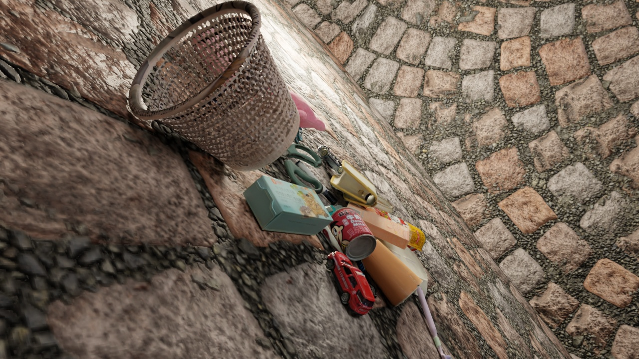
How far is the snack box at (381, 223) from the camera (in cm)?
105.1
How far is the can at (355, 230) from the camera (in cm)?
90.3
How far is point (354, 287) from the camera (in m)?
0.763
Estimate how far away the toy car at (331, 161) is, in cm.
124.1
